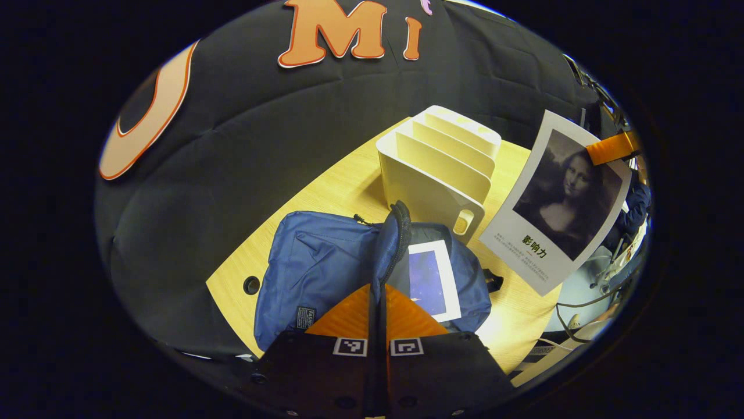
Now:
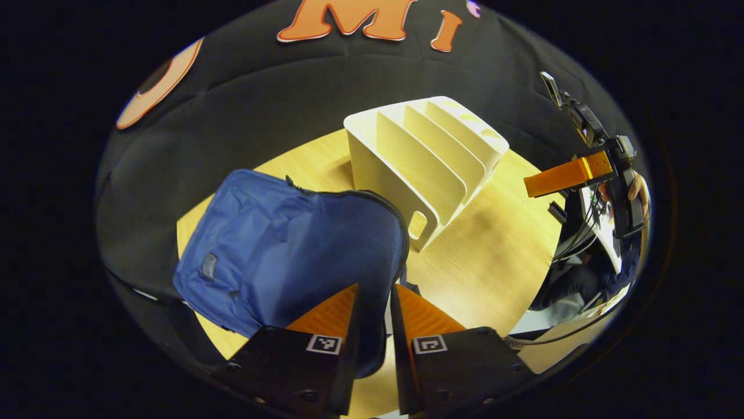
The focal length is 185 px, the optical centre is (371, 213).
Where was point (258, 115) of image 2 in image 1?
[272, 153]
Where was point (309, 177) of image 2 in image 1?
[339, 208]
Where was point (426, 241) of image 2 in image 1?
[473, 233]
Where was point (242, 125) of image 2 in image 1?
[257, 166]
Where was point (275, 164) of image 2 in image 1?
[296, 202]
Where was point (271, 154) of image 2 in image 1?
[290, 192]
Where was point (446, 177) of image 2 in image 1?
[472, 176]
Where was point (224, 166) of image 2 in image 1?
[246, 212]
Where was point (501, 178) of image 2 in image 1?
[500, 165]
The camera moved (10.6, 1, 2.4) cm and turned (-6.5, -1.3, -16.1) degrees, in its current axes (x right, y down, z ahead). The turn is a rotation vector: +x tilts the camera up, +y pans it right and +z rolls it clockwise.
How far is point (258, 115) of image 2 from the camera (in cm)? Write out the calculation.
In image 1: (272, 153)
Lens distortion: too large to triangulate
Estimated depth ≈ 32.8 cm
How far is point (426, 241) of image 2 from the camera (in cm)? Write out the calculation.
In image 1: (473, 233)
Lens distortion: too large to triangulate
Estimated depth ≈ 30.7 cm
